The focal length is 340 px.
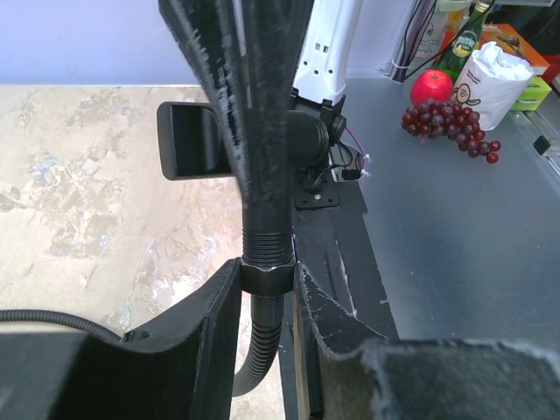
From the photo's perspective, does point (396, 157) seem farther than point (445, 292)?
Yes

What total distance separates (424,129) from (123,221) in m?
0.54

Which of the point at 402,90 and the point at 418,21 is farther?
the point at 402,90

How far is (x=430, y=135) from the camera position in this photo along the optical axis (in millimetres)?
644

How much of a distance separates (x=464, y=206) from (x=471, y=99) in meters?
0.23

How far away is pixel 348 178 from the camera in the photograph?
1.876 ft

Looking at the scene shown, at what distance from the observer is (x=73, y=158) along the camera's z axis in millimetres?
557

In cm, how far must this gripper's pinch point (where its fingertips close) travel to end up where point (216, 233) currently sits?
36.2

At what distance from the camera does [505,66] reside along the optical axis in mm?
604

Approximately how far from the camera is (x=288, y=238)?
0.439 feet

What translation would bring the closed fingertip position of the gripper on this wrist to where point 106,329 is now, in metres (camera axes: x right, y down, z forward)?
(-0.205, 0.114, 0.254)

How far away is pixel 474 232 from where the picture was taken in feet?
1.74

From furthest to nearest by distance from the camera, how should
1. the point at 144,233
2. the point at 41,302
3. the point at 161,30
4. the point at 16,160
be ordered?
the point at 161,30
the point at 16,160
the point at 144,233
the point at 41,302

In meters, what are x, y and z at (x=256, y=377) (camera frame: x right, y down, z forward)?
(-0.013, 0.074, 0.151)

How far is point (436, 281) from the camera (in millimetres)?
473

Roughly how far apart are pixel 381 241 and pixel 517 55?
54.2 centimetres

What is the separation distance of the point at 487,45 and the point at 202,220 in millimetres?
588

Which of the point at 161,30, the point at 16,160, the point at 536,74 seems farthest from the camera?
the point at 536,74

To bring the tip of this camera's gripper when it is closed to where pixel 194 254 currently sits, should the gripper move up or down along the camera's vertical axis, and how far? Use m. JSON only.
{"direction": "down", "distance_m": 0.033}

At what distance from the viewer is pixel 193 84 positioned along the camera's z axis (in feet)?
2.45

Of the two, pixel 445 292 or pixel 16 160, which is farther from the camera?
pixel 16 160

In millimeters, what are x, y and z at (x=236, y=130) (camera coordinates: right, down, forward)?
(-12, -20, 85)

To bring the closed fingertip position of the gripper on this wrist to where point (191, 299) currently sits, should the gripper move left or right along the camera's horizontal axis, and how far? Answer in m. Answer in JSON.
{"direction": "left", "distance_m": 0.019}

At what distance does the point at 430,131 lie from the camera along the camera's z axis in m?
0.63

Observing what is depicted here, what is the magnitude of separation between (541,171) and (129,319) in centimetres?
73.4

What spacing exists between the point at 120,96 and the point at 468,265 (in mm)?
686

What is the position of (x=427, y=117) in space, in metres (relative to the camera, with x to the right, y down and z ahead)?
(0.259, -0.174, 0.621)
